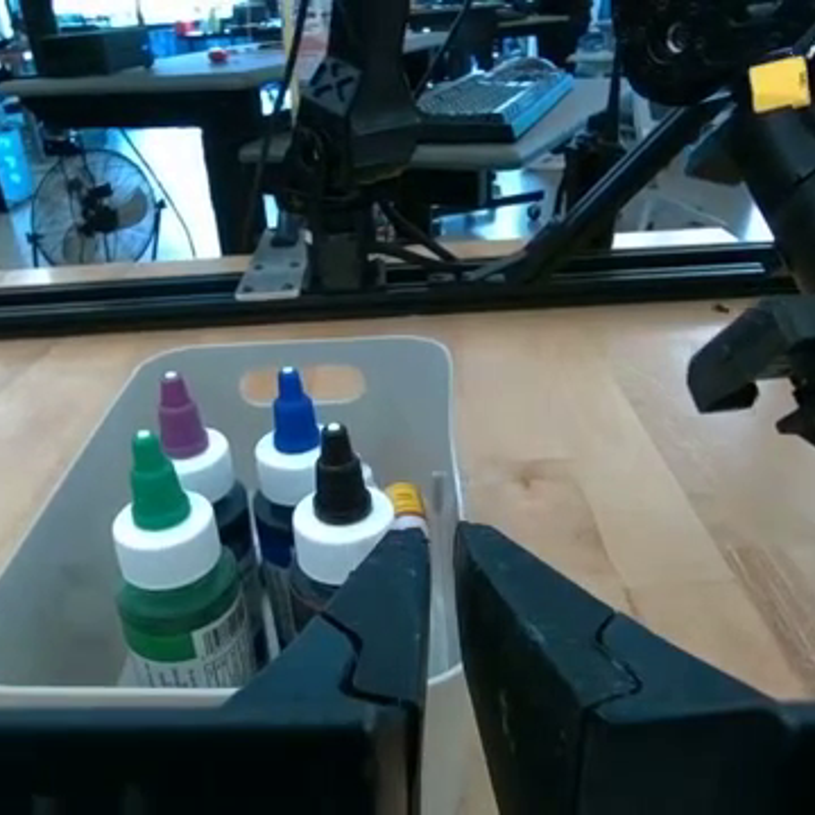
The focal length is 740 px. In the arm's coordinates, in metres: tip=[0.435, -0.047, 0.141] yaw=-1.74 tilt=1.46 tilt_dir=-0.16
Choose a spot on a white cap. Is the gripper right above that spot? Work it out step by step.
White cap: at (168, 558)
Spot straight below the gripper: below the picture
Error right in the picture: about -0.063 m
Error up in the picture: about 0.065 m
Picture right, in the arm's axes = (cos(yaw), sin(yaw)) = (cos(-1.74), sin(-1.74)) = (-0.168, -0.986)
Picture up, in the arm's axes = (-sin(yaw), cos(yaw)) = (0.986, -0.168)
Move = error right * picture right + error up * picture up = -0.063 * (-0.168, -0.986) + 0.065 * (0.986, -0.168) = (0.075, 0.051) m
New position = tip + move = (0.435, -0.047) + (0.075, 0.051) = (0.510, 0.004) m
Length of the move = sqrt(0.075^2 + 0.051^2) = 0.091 m
Lined up (within 0.02 m)? 0.091 >= 0.02, so no
